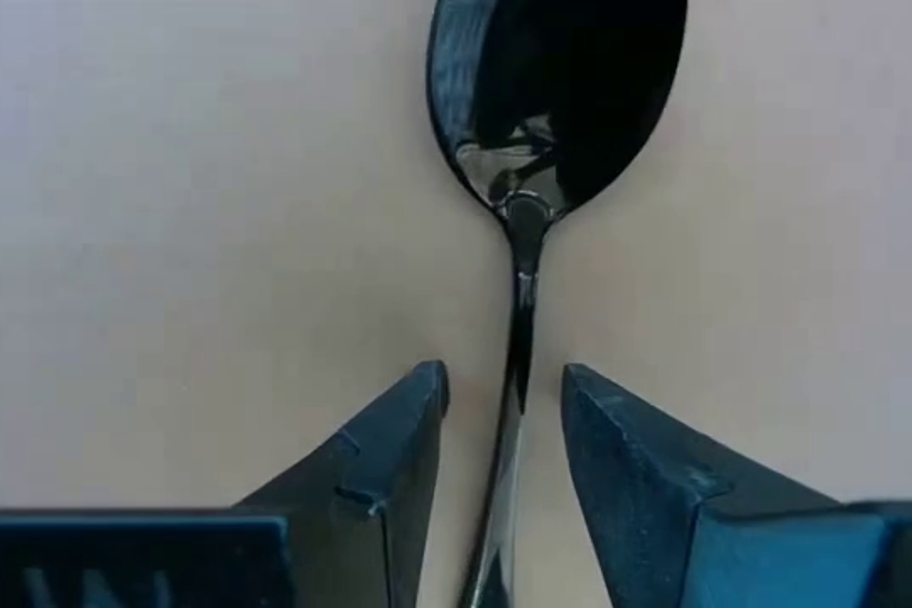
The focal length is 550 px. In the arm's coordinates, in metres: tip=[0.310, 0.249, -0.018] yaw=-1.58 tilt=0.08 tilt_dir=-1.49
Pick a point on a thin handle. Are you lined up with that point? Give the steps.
Thin handle: at (514, 338)
Spot straight below the gripper: (513, 398)
Offset right in the picture ≈ -0.001 m
Offset up in the picture ≈ 0.013 m
Picture right, in the arm's axes = (cos(yaw), sin(yaw)) = (cos(-1.58), sin(-1.58)) = (-0.009, -1.000)
Picture up, in the arm's axes = (-sin(yaw), cos(yaw)) = (1.000, -0.009)
Move = offset right · picture right + offset up · picture up = -0.001 · (-0.009, -1.000) + 0.013 · (1.000, -0.009) = (0.013, 0.001) m
Target = tip + move = (0.310, 0.249) + (0.013, 0.001) = (0.323, 0.250) m
Distance to move = √(0.013² + 0.001²) = 0.013 m
Lined up (within 0.02 m)? 0.013 < 0.02, so yes
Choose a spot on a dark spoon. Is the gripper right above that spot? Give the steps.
Dark spoon: at (556, 85)
Spot straight below the gripper: (513, 398)
Offset right in the picture ≈ 0.004 m
Offset up in the picture ≈ 0.058 m
Picture right, in the arm's axes = (cos(yaw), sin(yaw)) = (cos(-1.58), sin(-1.58)) = (-0.009, -1.000)
Picture up, in the arm's axes = (-sin(yaw), cos(yaw)) = (1.000, -0.009)
Move = offset right · picture right + offset up · picture up = 0.004 · (-0.009, -1.000) + 0.058 · (1.000, -0.009) = (0.058, -0.005) m
Target = tip + move = (0.310, 0.249) + (0.058, -0.005) = (0.368, 0.244) m
Distance to move = √(0.058² + (-0.005)²) = 0.058 m
Lined up (within 0.02 m)? 0.058 ≥ 0.02, so no
